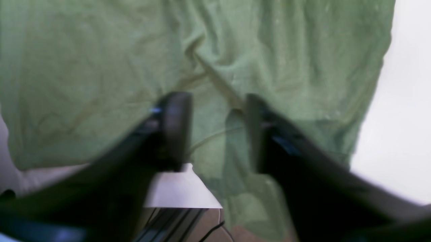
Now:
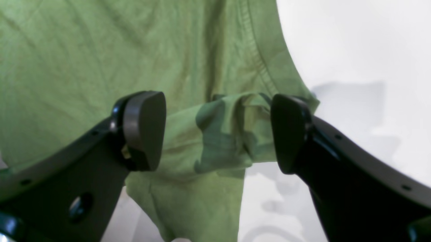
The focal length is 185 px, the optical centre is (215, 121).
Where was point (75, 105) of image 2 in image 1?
[105, 10]
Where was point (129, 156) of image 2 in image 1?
on the gripper
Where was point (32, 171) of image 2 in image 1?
on the gripper
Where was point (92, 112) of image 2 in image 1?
[126, 16]
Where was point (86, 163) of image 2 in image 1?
on the gripper
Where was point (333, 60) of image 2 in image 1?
out of view
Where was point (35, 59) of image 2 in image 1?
out of view
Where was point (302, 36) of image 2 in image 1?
out of view
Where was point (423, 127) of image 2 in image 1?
out of view
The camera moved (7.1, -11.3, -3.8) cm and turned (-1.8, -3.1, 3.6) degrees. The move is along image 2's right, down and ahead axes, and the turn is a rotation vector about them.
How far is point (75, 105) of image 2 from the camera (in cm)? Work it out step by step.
In image 1: (105, 10)
Lens distortion: small
Without the rotation = (105, 10) rotated by (1.8, 3.1, -3.6) degrees = (109, 12)
Disparity in y = 12 - 105 = -93 px
Pixels from centre = 12 - 121 = -109 px
Depth = (focal length * move down - pixels from centre * move ahead) / disparity = (185 * (-11.3) - (-109) * (-3.8)) / (-93) = (-2090.5 - 414.2) / (-93) = -2504.7 / (-93) = 26.9 cm
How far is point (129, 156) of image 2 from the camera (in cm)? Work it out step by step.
In image 1: it moves with the camera, so can't triangulate
Depth: about 8.0 cm
